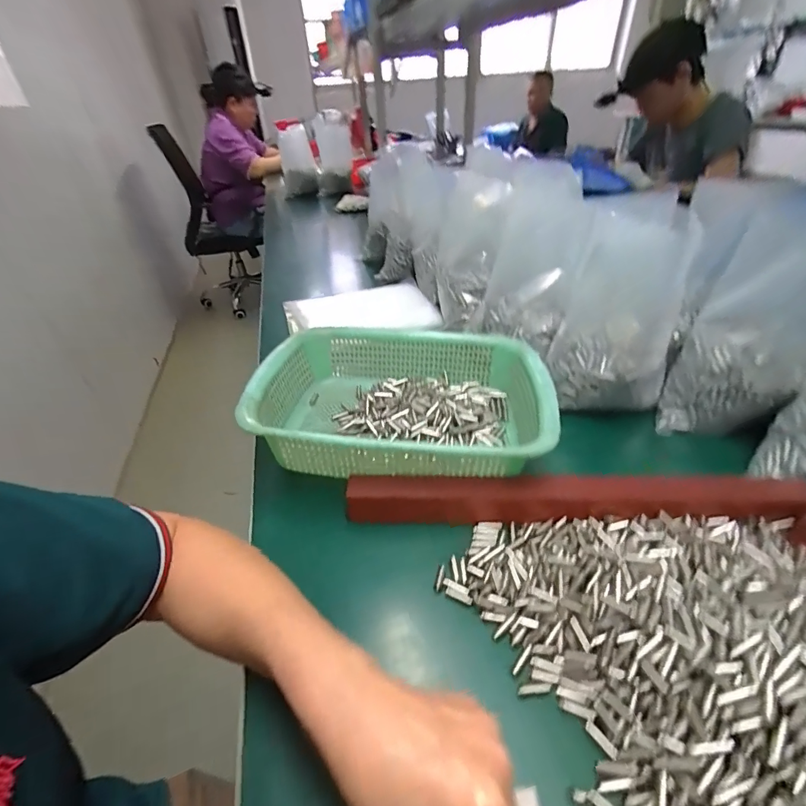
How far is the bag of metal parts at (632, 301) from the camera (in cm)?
45.1
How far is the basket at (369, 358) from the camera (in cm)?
44.5
